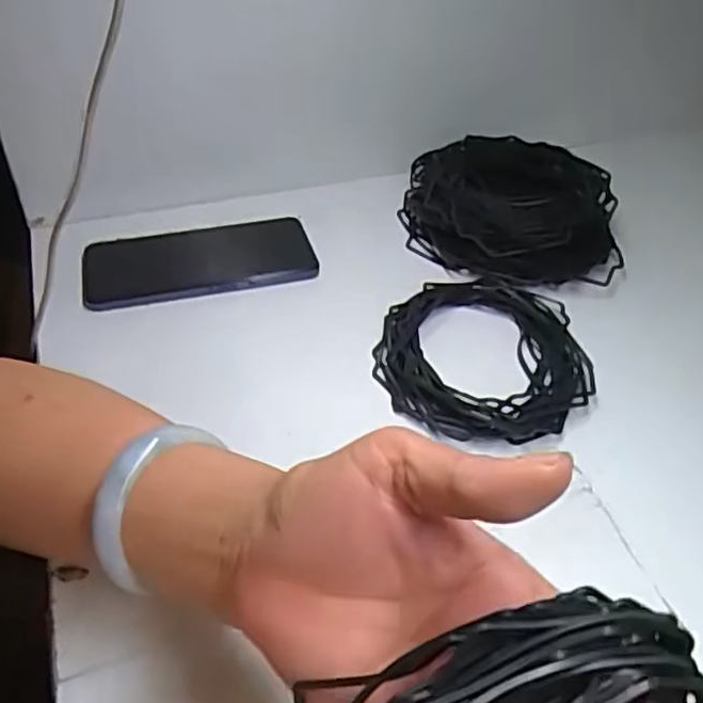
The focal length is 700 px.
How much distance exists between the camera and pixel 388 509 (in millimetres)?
210

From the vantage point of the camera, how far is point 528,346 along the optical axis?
465mm

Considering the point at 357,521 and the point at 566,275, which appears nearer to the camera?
the point at 357,521

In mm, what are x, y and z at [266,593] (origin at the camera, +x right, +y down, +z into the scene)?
(-27, 76, 220)

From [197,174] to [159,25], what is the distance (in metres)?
0.142

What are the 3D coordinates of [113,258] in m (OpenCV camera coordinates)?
(-0.178, -0.069, 0.526)

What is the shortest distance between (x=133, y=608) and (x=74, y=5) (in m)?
0.325

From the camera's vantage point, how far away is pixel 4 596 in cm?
66.5

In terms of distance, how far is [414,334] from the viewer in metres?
0.458

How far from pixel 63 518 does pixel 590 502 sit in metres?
0.269

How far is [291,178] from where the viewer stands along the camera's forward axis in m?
0.597

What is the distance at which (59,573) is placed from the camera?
33.9cm

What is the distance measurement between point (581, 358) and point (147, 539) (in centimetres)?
30.6

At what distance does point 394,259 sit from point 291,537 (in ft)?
1.186

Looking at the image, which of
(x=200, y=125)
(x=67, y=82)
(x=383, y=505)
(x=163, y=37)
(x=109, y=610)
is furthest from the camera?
(x=200, y=125)

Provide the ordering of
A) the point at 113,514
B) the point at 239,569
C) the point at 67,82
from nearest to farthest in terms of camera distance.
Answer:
1. the point at 239,569
2. the point at 113,514
3. the point at 67,82

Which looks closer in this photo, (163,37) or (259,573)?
(259,573)

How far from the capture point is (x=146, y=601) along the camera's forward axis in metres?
0.328

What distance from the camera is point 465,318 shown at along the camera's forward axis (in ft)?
1.621

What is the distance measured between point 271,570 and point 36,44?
1.226 ft

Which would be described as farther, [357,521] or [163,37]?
[163,37]

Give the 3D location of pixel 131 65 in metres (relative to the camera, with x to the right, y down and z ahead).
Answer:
(-0.168, -0.219, 0.538)

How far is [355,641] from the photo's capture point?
21.6cm
